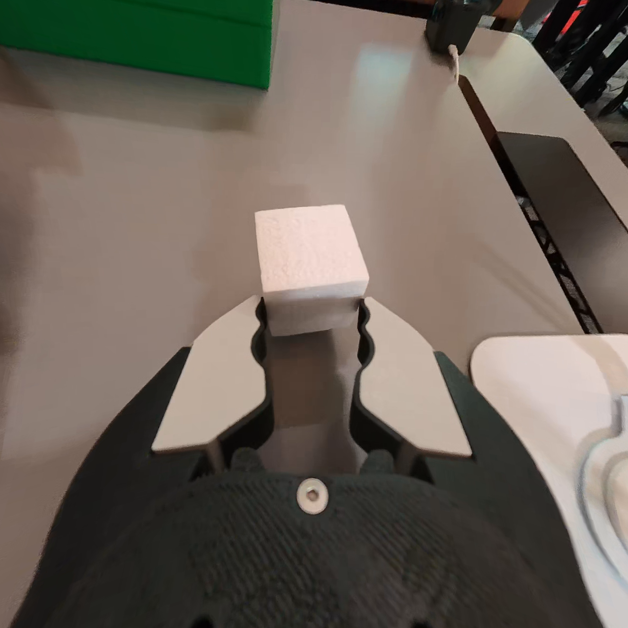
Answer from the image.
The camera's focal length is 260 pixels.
Question: Point <275, 0> and point <607, 365>: which of them is farther from the lens? Reply in plain English.
Answer: Point <275, 0> is further.

Question: Tell me the distance from the viewpoint to point <14, 465>. Reply in plain English.
Answer: 0.130 m, roughly.

Question: How far from the camera would you say point <289, 598> is? Reply in plain English.
Answer: About 0.039 m from the camera.

Question: What's the camera's distance to point <148, 622>? Reply in plain English.
Answer: Point <148, 622> sits about 0.037 m away.

Question: what depth is point <201, 251> at
Reply in plain English.
Answer: Looks like 0.194 m.

Question: What's the depth to point <537, 325>? Reply in plain English.
Answer: 0.207 m from the camera.

Question: distance from point <14, 465> to point <275, 0>? Reply in plain English.
Answer: 0.412 m

